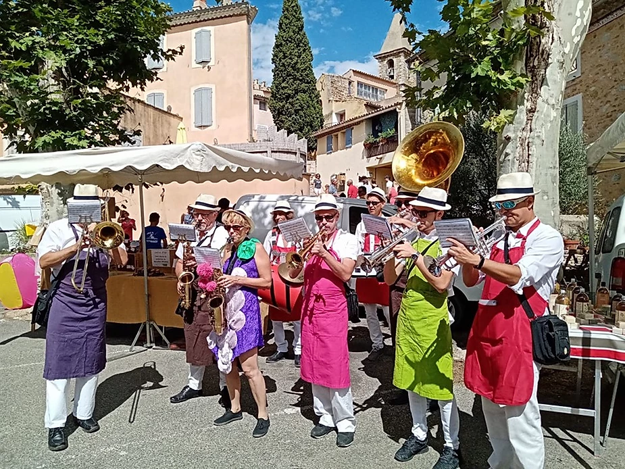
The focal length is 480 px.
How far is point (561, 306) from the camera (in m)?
3.94
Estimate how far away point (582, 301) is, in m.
4.06
